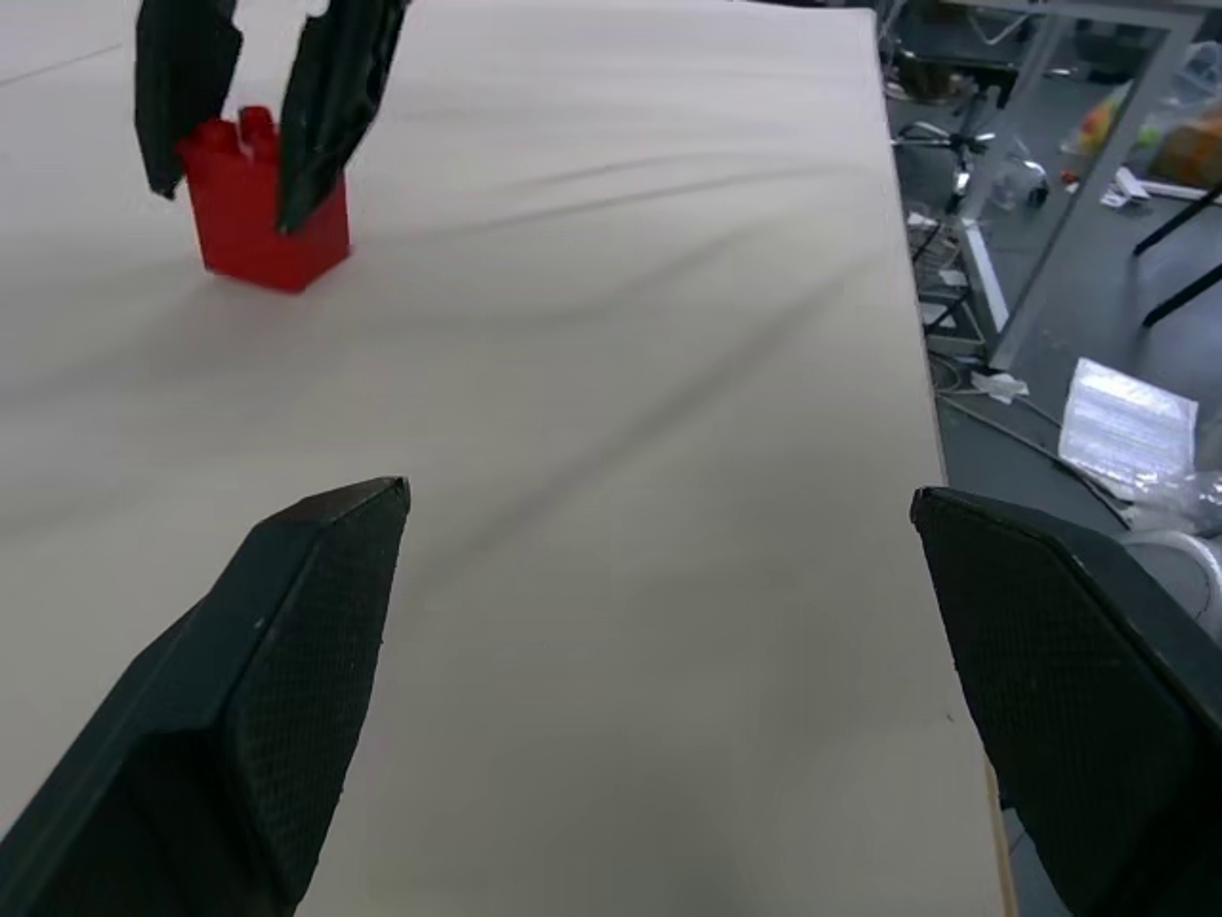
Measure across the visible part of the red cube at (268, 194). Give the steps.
Actual size ≈ 5.1 cm
Opposite edges: (250, 108), (289, 293)
Size in pixels = sqrt((289 - 250)^2 + (293 - 108)^2) = 189 px
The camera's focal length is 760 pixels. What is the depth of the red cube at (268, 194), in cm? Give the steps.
Distance = focal length * actual size / size in pixels = 760 * 5.1 / 189 = 20.5 cm
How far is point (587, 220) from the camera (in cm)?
27.6
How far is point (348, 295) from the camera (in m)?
0.22
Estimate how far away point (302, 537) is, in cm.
7.4
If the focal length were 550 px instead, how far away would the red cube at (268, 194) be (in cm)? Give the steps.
Distance = focal length * actual size / size in pixels = 550 * 5.1 / 189 = 14.8 cm
